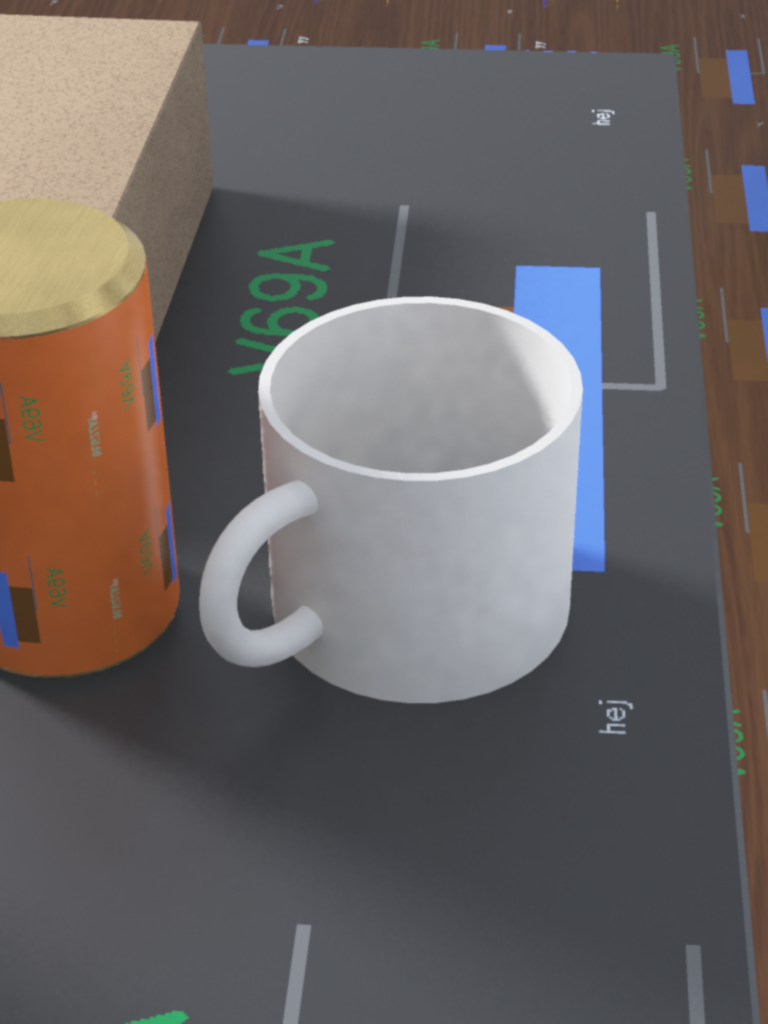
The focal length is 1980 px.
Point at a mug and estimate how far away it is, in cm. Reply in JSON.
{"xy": [406, 543], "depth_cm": 51.6}
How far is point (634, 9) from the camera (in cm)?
297.5
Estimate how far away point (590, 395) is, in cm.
66.9
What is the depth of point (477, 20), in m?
2.951
